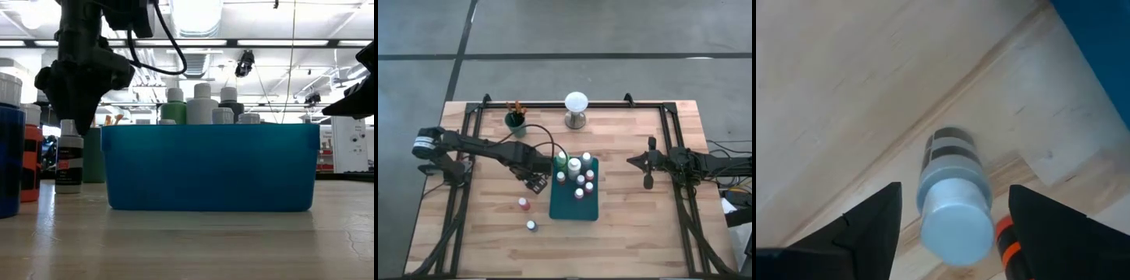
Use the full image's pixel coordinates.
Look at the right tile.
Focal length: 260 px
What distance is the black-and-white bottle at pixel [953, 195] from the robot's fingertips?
About 1.6 centimeters straight-line.
